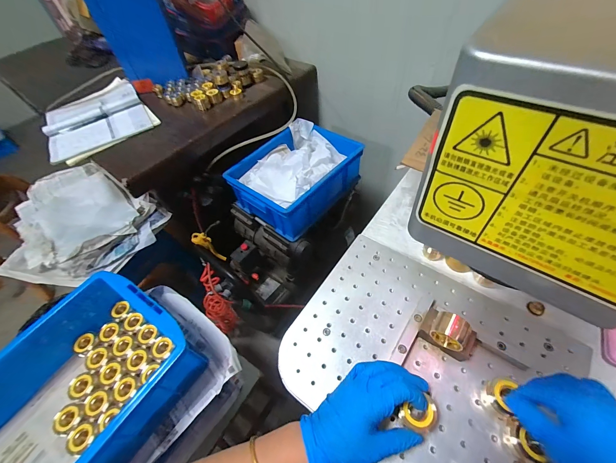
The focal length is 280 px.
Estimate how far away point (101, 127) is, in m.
0.78
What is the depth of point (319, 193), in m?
0.77
